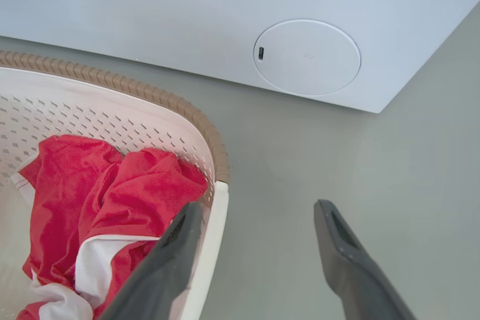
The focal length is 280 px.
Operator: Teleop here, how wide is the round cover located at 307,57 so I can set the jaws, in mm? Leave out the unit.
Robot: 106
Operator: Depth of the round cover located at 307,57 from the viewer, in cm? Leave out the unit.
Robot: 28.3
